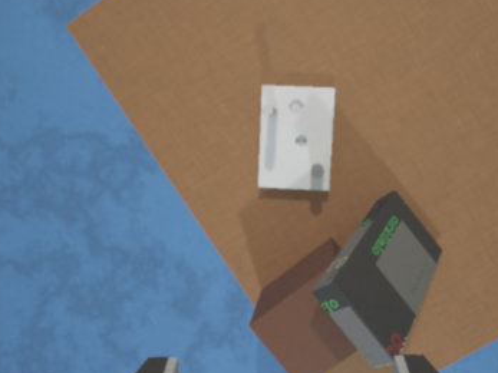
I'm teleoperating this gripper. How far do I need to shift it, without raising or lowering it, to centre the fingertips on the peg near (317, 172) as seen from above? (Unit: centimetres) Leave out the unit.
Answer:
3
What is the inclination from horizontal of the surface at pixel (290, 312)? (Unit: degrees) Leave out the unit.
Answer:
0
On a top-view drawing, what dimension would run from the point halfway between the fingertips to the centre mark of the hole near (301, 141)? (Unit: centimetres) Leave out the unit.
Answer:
5
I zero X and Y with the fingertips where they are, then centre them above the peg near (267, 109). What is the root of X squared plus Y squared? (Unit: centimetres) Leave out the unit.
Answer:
8
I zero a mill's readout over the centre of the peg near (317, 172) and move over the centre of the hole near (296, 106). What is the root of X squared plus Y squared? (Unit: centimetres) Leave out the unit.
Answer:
5
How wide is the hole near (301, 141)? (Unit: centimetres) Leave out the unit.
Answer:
1
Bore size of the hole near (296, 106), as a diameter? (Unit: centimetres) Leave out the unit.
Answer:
1
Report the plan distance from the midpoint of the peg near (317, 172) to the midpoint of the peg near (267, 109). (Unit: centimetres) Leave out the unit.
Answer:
6
